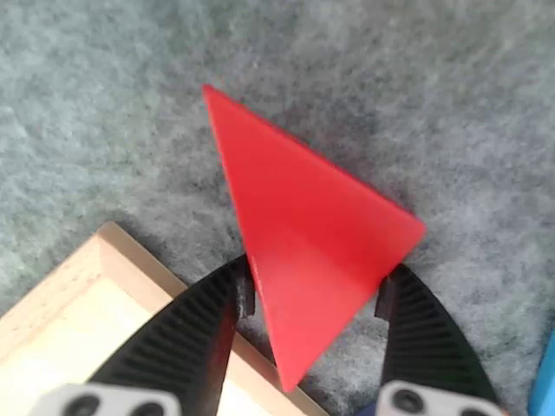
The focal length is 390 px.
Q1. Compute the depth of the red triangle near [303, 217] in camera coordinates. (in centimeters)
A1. The depth is 10.4 centimetres.

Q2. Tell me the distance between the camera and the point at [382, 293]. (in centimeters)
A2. Roughly 11.2 centimetres from the viewpoint.

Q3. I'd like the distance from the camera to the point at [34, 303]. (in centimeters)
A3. Somewhere near 12.7 centimetres.

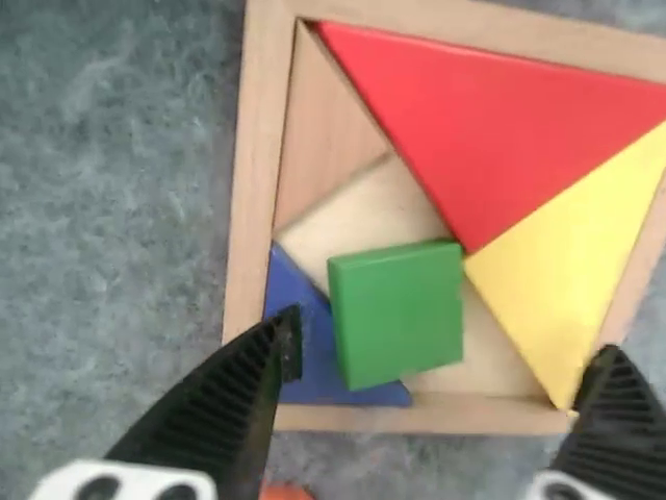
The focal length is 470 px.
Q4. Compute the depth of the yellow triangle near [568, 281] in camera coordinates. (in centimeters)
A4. The depth is 14.0 centimetres.

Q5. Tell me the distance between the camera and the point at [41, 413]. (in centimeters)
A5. Roughly 14.2 centimetres from the viewpoint.

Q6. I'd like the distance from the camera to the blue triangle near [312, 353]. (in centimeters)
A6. Somewhere near 14.2 centimetres.

